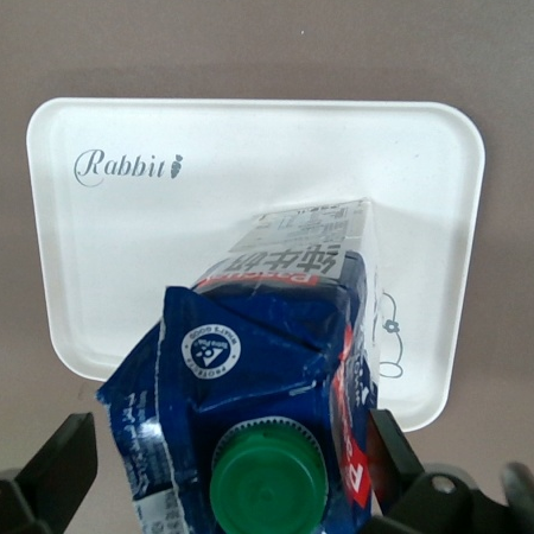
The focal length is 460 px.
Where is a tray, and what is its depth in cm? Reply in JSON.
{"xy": [118, 250], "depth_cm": 34.7}
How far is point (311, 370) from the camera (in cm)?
12.7
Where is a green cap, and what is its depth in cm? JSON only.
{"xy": [267, 482], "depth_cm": 12.0}
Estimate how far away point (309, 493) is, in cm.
12.0
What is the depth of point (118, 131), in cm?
31.9
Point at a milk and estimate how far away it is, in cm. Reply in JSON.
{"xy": [269, 322], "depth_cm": 14.1}
